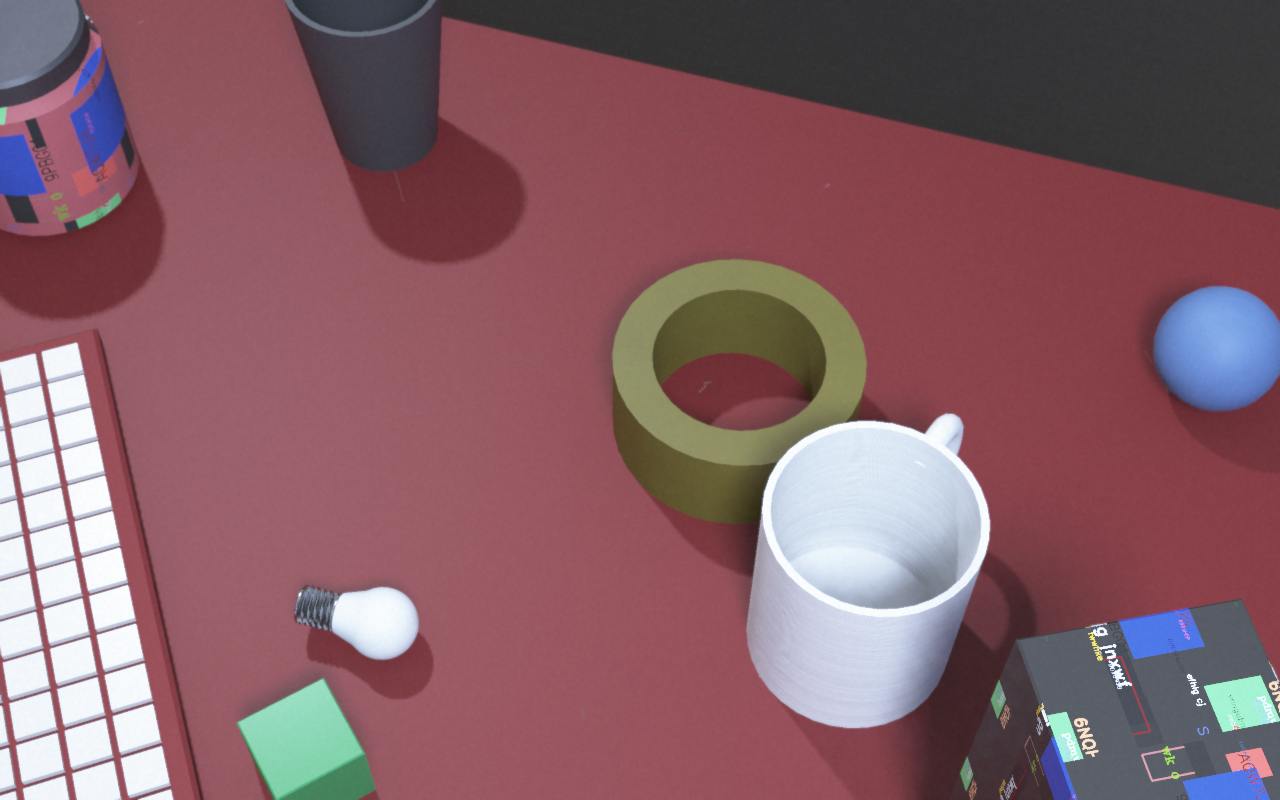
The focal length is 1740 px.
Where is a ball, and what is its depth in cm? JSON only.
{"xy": [1218, 348], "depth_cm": 76.2}
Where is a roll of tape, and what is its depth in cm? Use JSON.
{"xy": [717, 324], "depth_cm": 80.0}
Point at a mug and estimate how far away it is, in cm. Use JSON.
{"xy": [865, 551], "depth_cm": 75.5}
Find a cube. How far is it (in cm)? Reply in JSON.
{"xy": [307, 748], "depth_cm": 66.6}
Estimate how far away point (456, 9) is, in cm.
134.9
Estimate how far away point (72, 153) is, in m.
0.81
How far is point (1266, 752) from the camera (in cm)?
48.6
